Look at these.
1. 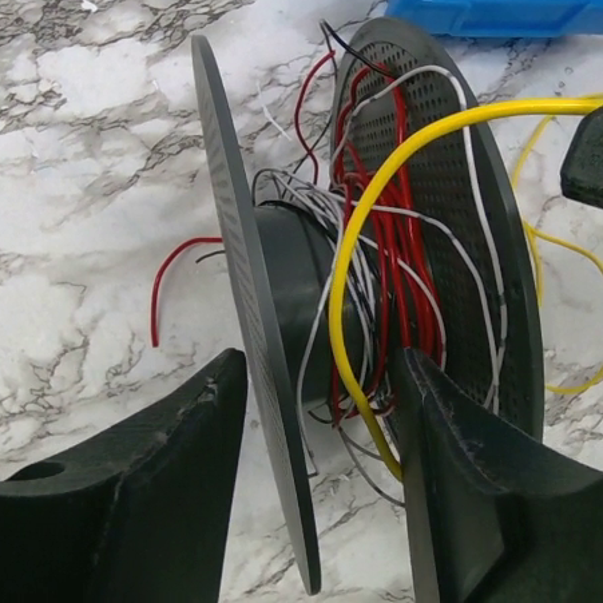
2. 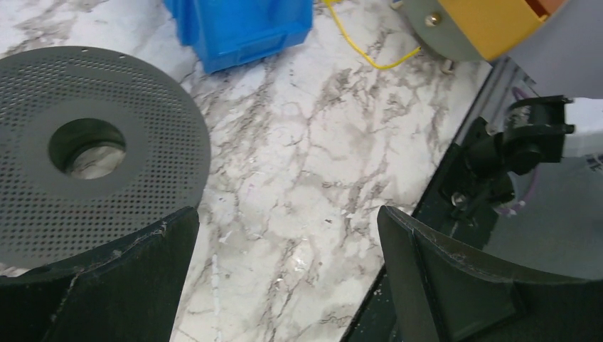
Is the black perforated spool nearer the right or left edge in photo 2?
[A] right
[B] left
[B]
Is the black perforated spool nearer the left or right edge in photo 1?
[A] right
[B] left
[A]
